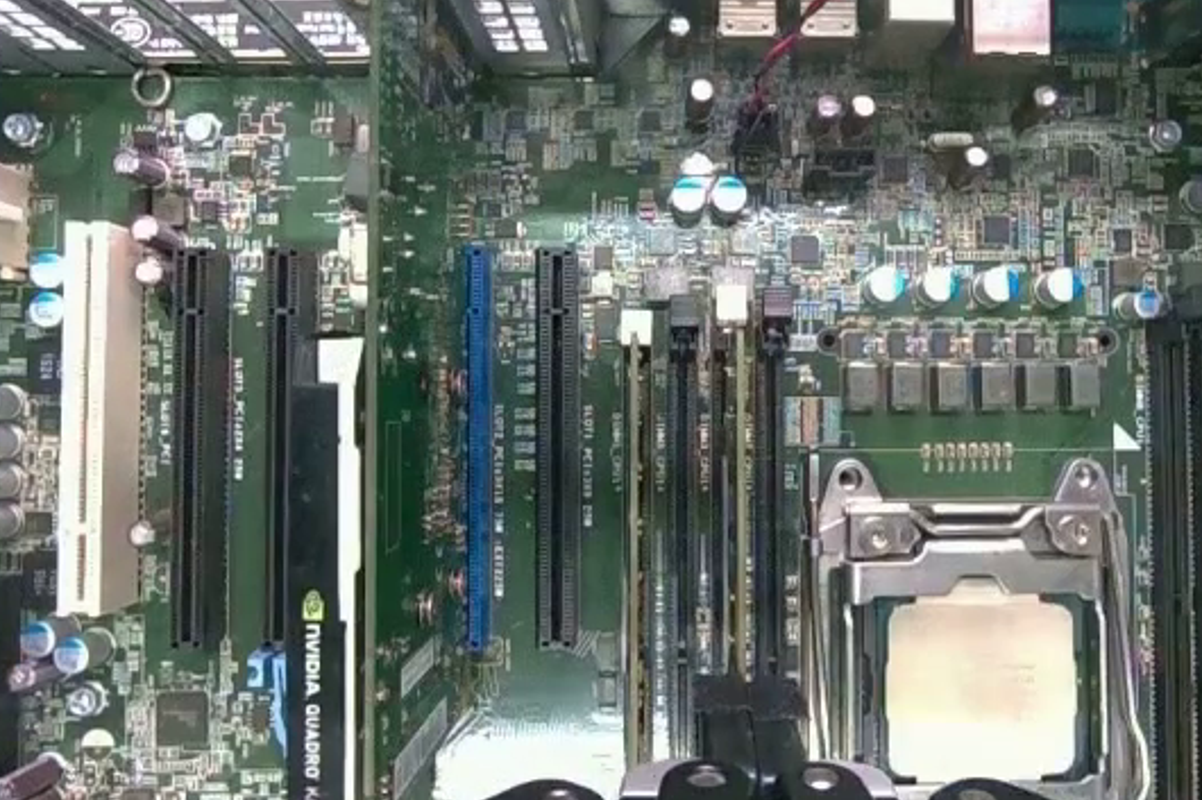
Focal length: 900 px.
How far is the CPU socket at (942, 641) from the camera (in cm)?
20.7
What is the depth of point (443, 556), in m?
0.18
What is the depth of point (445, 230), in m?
0.18
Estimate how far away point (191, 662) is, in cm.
20.6
